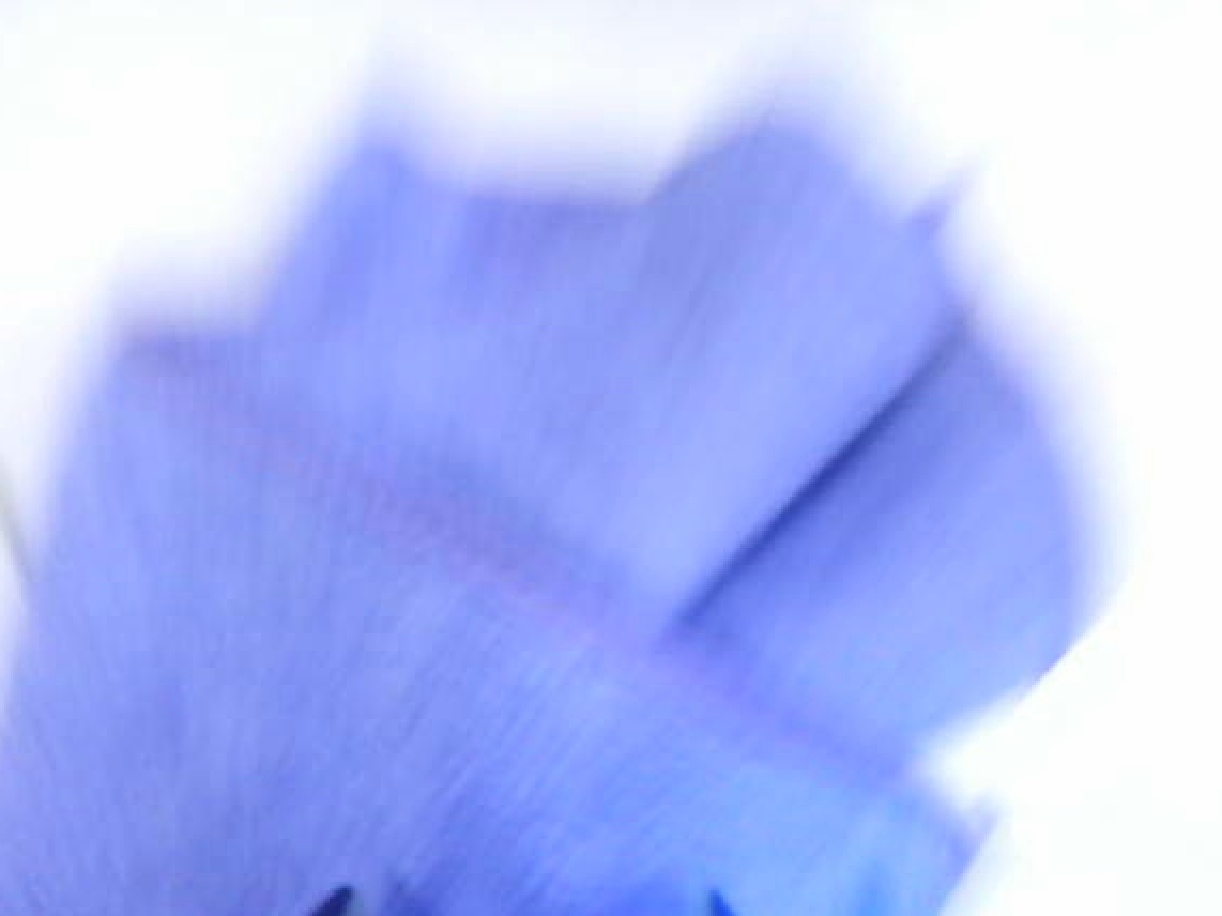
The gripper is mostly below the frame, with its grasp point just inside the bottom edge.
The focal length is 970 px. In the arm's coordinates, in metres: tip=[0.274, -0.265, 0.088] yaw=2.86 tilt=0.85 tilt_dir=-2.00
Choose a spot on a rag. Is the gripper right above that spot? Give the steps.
Rag: at (563, 538)
Going straight down, the gripper lands at: (493, 883)
Offset right in the image ≈ 0.009 m
Offset up in the image ≈ 0.057 m
Image right, in the arm's axes = (cos(yaw), sin(yaw)) = (cos(2.86), sin(2.86)) = (-0.961, 0.278)
Image up, in the arm's axes = (-sin(yaw), cos(yaw)) = (-0.278, -0.961)
Move = offset right · image right + offset up · image up = 0.009 · (-0.961, 0.278) + 0.057 · (-0.278, -0.961) = (-0.024, -0.052) m
New position = tip + move = (0.274, -0.265) + (-0.024, -0.052) = (0.250, -0.317) m
Length of the move = √((-0.024)² + (-0.052)²) = 0.057 m
Lined up (within 0.02 m)? 0.057 ≥ 0.02, so no
